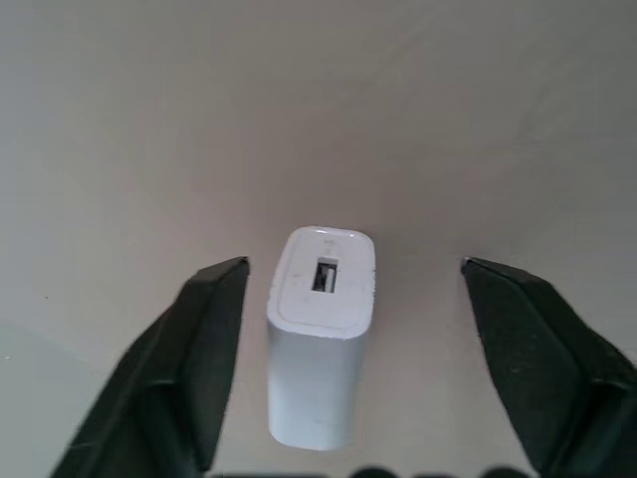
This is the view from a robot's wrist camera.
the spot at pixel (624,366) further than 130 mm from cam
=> no
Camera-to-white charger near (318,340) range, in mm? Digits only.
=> 85
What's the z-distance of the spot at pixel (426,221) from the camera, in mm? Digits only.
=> 103
